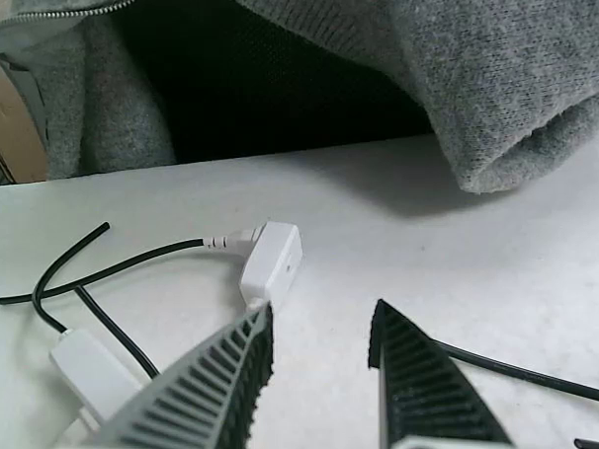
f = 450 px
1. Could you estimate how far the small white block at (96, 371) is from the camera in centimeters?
~19.3cm
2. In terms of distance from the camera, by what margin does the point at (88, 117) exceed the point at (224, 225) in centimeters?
~5.0cm
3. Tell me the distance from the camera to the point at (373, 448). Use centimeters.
~18.5cm
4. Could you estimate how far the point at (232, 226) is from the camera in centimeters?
~28.8cm
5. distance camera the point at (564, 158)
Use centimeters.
~27.0cm
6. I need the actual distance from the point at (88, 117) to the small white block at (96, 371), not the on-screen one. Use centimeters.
~21.8cm
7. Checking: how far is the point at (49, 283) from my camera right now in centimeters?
~27.6cm
